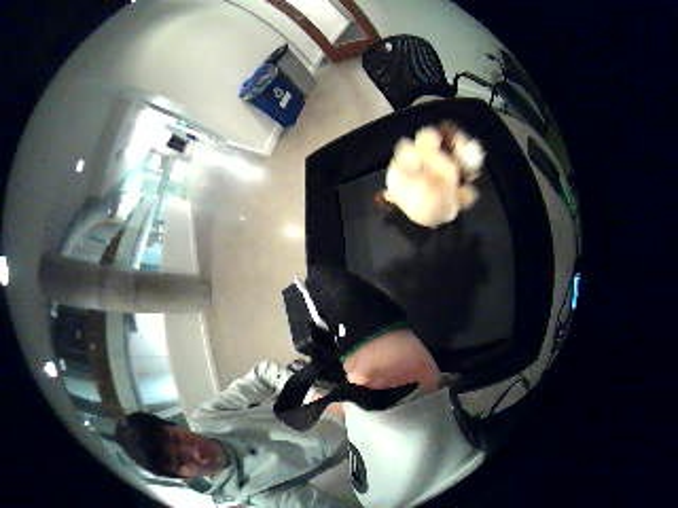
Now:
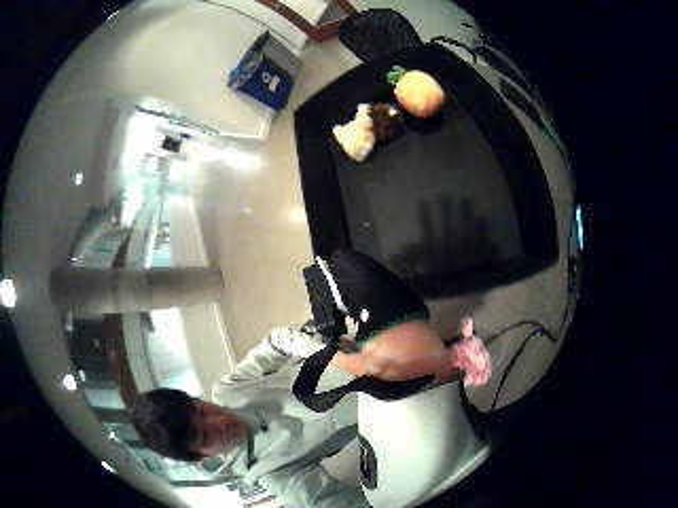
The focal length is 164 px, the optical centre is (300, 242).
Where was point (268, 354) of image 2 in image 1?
[253, 386]
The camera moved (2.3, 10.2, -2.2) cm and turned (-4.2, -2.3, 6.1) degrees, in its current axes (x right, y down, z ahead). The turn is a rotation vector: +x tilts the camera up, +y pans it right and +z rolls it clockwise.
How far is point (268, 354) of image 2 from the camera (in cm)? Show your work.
Same point in image 1: (253, 386)
Lens distortion: too large to triangulate
Estimated depth ~ 51.7 cm
